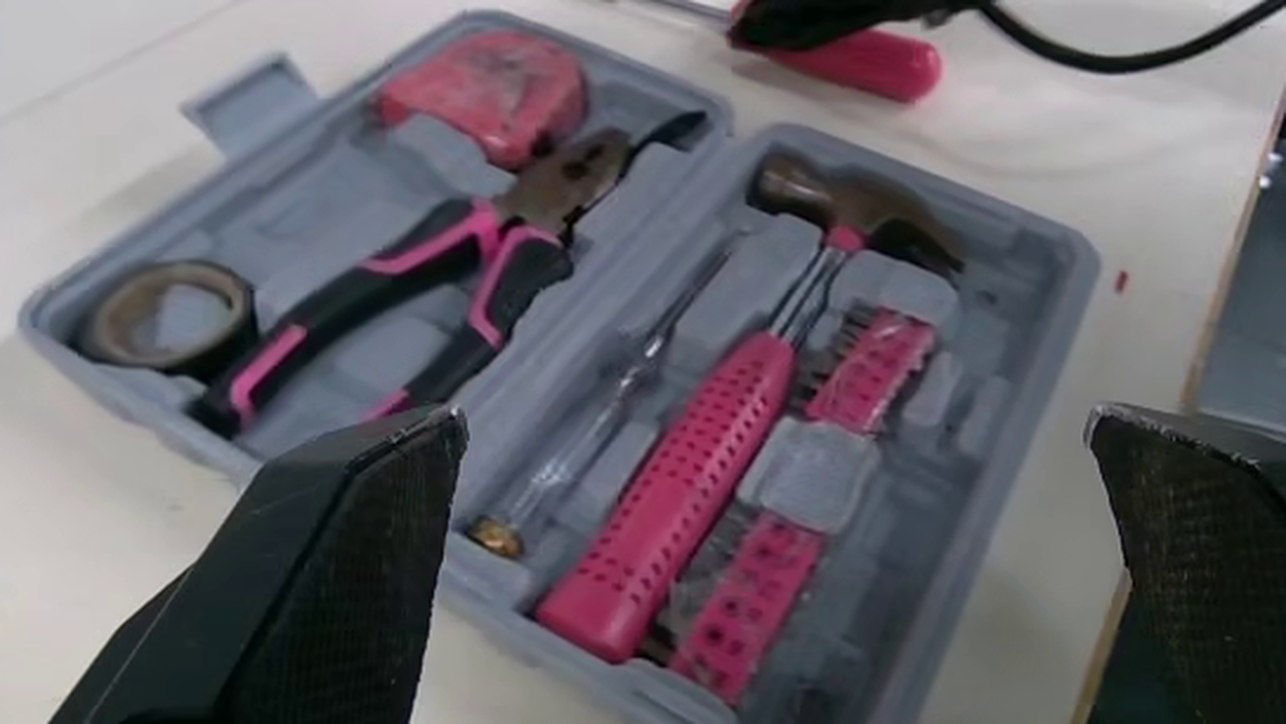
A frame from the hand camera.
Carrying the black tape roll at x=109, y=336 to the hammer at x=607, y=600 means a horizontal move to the right in the frame.
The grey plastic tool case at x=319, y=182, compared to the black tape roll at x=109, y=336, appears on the right side in the image.
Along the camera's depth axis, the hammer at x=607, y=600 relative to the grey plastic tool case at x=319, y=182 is closer.
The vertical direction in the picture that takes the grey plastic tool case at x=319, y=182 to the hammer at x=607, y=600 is down.
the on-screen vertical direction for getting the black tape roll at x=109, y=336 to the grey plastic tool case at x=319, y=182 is up
